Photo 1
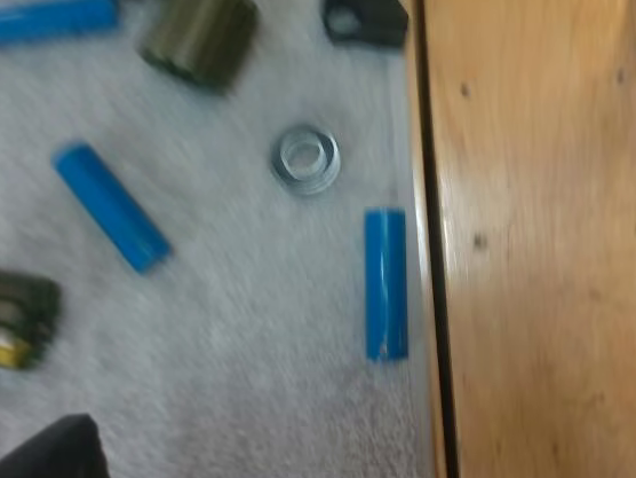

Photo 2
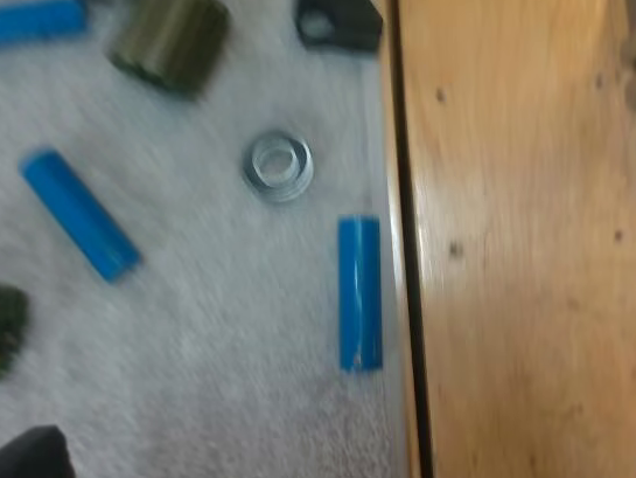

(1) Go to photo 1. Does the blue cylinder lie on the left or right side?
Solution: left
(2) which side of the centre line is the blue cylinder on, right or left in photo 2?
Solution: left
